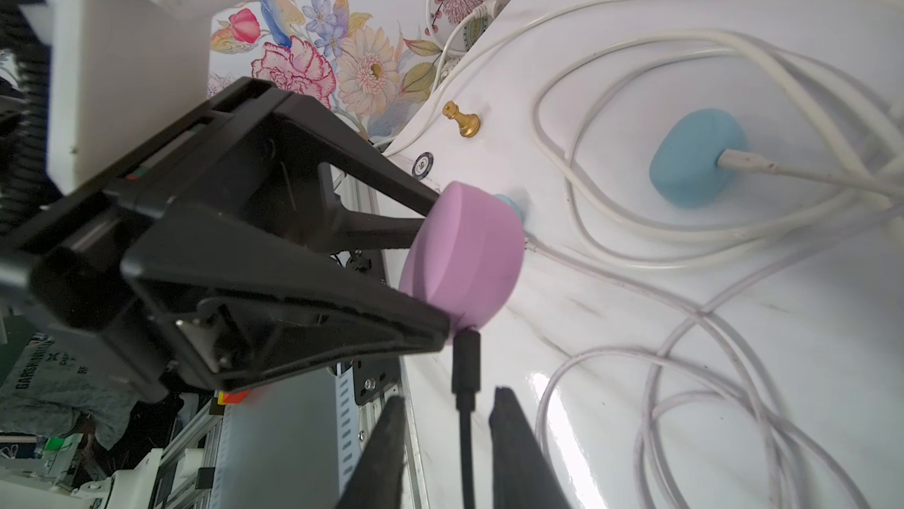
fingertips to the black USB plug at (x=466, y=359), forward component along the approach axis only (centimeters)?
0.7 cm along the approach axis.
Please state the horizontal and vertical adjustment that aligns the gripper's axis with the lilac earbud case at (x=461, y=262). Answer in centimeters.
You'd move 0.6 cm right and 3.8 cm up.
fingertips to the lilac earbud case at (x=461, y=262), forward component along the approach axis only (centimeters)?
1.4 cm along the approach axis.
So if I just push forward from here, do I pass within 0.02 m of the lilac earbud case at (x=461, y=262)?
no
